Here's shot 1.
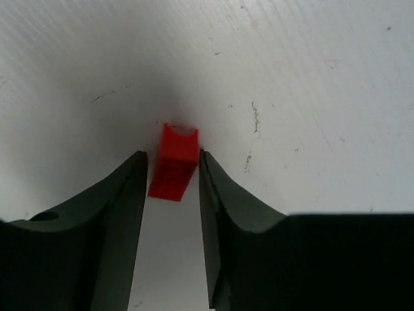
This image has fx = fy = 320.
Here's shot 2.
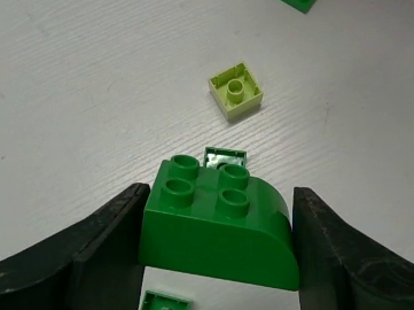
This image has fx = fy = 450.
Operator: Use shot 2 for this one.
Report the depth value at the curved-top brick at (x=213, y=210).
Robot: About 12.6 cm.
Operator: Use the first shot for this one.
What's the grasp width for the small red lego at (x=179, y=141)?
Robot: About 1.7 cm.
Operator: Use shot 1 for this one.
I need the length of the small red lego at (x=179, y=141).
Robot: About 3.6 cm.
